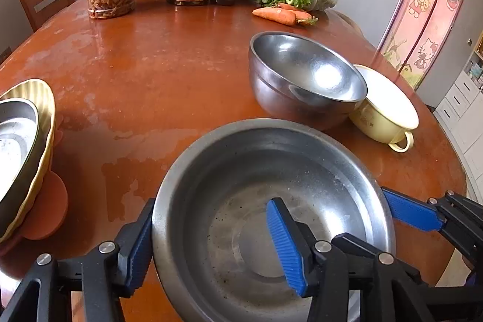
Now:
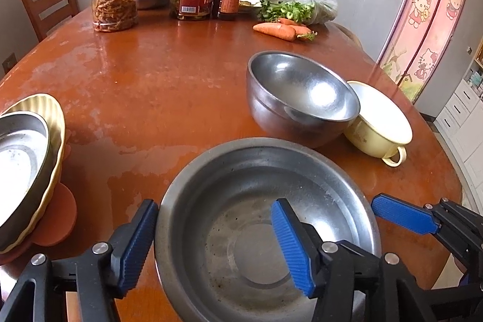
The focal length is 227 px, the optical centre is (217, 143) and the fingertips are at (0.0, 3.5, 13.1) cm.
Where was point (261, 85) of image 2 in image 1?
[264, 64]
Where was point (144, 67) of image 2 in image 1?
[141, 52]
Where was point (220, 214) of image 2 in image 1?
[223, 202]
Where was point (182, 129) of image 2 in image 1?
[181, 112]
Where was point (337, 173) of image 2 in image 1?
[347, 156]
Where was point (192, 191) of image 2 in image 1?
[192, 177]
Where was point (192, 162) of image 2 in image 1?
[192, 146]
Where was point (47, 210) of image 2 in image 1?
[36, 201]
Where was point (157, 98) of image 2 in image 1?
[155, 82]
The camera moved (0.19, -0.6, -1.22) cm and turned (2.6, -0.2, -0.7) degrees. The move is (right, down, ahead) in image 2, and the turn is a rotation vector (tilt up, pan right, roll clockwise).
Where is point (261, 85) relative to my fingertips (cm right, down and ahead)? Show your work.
Match in image 1: (264, 64)
Lens distortion: small
With the camera's turn undone = (264, 64) rotated by (-2.6, 0.2, 0.7) degrees = (265, 76)
Parallax in y = 76 - 85 = -9 px, too small to triangulate
Depth ≈ 17.7 cm
Right of the camera ≈ 3.6 cm
Down from the camera ≈ -4.7 cm
From the fingertips = (right, down, depth) - fingertips = (3.6, -4.7, 17.7) - (0.0, 3.5, 13.1) = (3.6, -8.2, 4.6) cm
If I closed now, would that point be between the fingertips? no
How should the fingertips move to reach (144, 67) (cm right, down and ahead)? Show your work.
Match in image 1: (141, 52)
Lens distortion: too large to triangulate
Depth ≈ 29.1 cm
Right of the camera ≈ -10.1 cm
Down from the camera ≈ -10.5 cm
From the fingertips = (right, down, depth) - fingertips = (-10.1, -10.5, 29.1) - (0.0, 3.5, 13.1) = (-10.1, -14.0, 16.0) cm
If I closed now, would that point be between the fingertips? no
